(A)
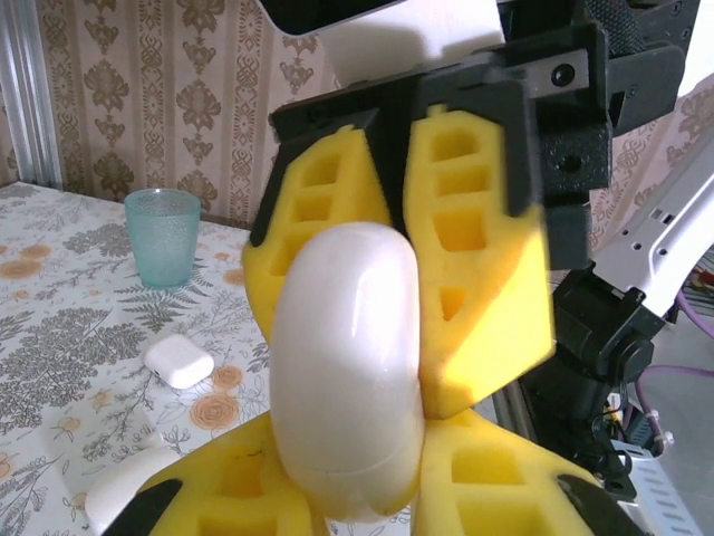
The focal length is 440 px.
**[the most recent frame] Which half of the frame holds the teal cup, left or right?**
left

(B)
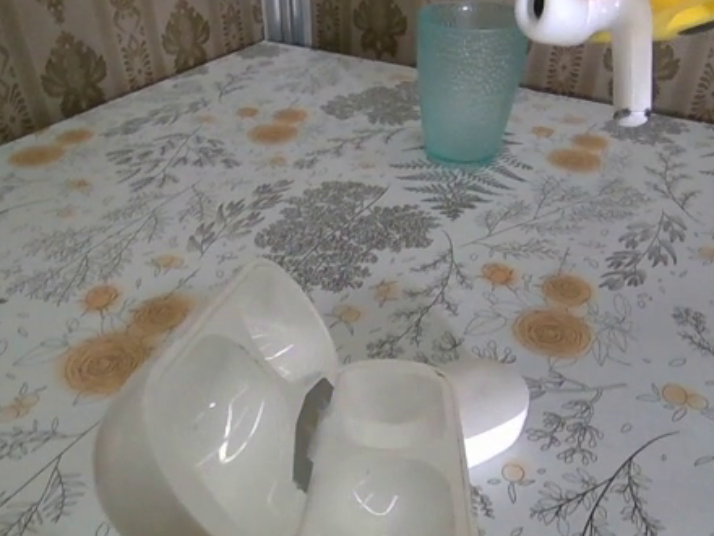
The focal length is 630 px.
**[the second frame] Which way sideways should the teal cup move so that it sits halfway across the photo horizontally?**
left

